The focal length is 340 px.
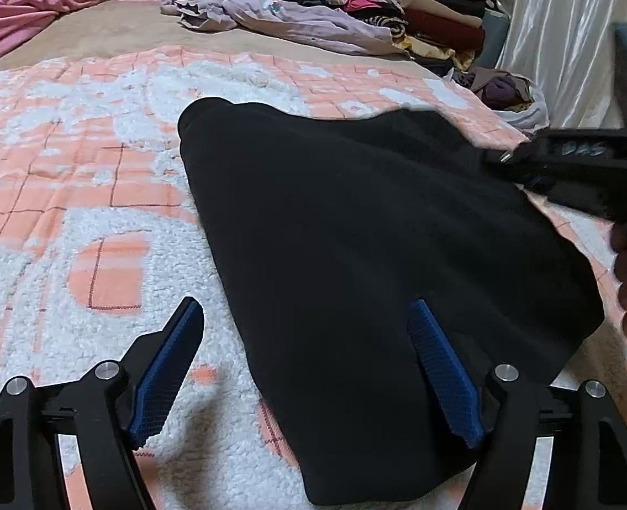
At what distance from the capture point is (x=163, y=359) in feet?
0.261

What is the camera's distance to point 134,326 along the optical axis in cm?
14.5

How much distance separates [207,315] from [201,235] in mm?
56

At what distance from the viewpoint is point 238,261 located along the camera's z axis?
0.514 feet

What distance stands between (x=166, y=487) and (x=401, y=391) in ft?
0.319

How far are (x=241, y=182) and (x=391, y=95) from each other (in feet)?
1.325

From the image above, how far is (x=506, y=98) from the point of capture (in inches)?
48.50

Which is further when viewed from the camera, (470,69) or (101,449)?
(470,69)

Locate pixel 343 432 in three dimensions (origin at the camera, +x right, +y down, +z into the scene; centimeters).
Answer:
(1.1, 6.6, 11.4)

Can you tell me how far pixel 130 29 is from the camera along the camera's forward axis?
558 millimetres

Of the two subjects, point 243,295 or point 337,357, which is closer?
point 337,357

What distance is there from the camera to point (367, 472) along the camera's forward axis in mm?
106

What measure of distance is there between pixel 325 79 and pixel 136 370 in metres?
0.500

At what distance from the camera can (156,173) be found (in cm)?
22.4

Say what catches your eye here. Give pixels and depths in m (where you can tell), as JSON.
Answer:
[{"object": "pale curtain", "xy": [599, 4]}, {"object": "black garment", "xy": [359, 253], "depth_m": 0.153}, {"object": "peach-and-white fleece blanket", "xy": [30, 197], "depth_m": 0.173}]

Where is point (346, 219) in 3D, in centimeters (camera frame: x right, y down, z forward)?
(1.6, -1.7, 16.2)

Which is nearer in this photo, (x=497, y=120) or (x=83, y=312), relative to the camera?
(x=83, y=312)

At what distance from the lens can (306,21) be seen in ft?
2.242
